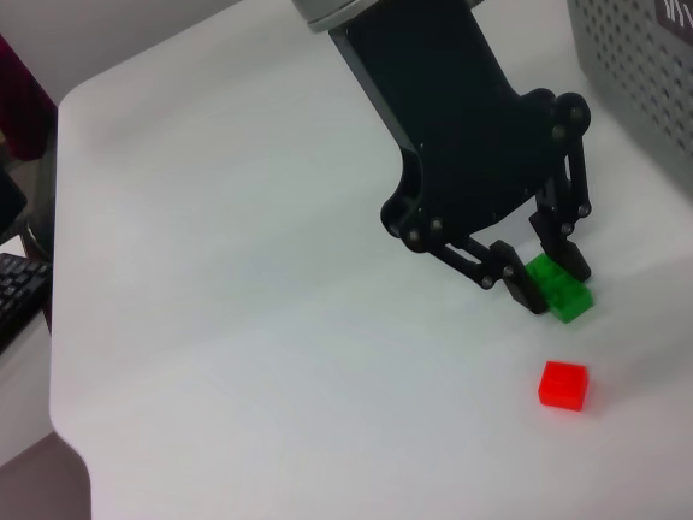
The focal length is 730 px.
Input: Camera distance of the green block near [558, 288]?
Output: 12.3 in from the camera.
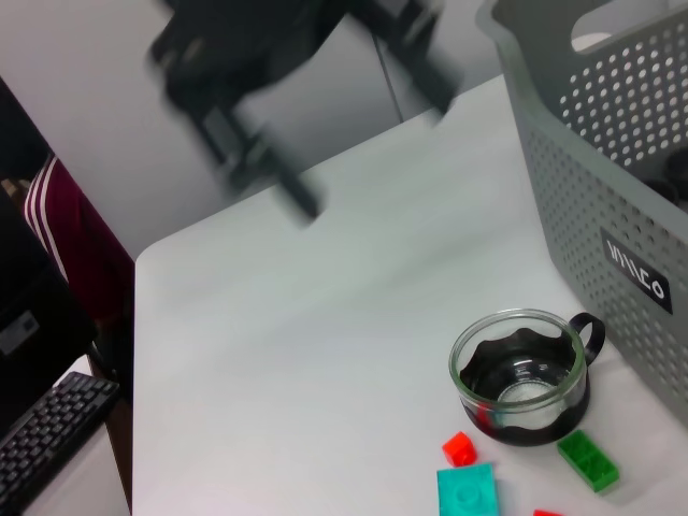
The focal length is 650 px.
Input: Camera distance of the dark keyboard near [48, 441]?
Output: 32.1 in from the camera.
